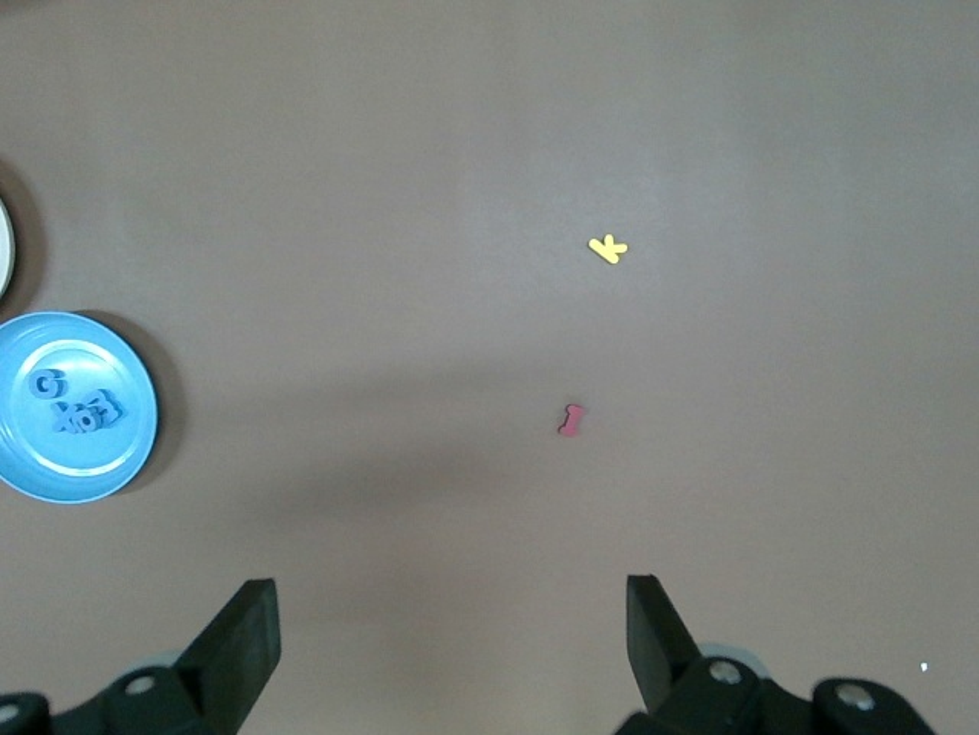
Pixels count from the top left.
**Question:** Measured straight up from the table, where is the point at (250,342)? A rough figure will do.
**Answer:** Approx. 0 cm

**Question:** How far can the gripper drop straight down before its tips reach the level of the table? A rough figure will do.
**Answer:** Approx. 44 cm

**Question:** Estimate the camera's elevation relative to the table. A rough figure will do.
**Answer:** Approx. 60 cm

